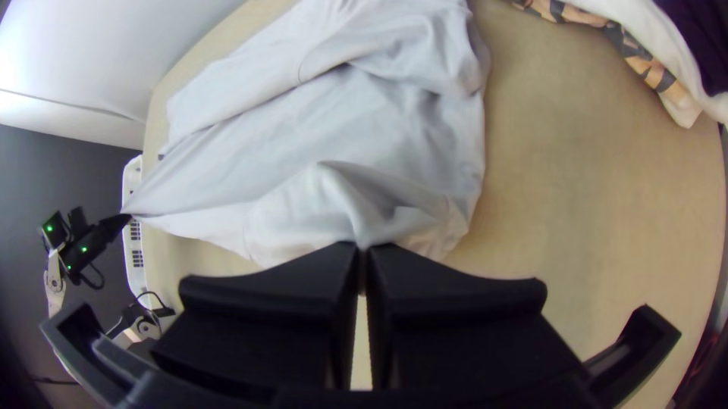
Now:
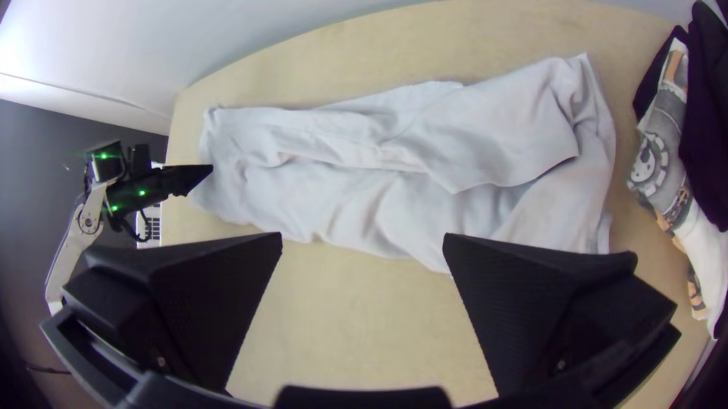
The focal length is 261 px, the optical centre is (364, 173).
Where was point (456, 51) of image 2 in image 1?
out of view
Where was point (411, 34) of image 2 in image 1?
out of view
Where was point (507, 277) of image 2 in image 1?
on the gripper
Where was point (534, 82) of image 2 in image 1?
out of view
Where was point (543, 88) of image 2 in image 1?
out of view
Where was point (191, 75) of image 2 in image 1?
[163, 67]
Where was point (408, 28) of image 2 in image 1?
out of view
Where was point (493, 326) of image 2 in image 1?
on the gripper
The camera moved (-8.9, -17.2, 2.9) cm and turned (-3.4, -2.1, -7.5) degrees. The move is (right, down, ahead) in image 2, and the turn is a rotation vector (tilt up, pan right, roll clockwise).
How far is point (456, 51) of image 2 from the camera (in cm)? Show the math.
Same point in image 1: out of view, so can't triangulate
Depth ≈ 24.2 cm
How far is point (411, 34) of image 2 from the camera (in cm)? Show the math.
Same point in image 1: out of view, so can't triangulate
Depth ≈ 26.9 cm
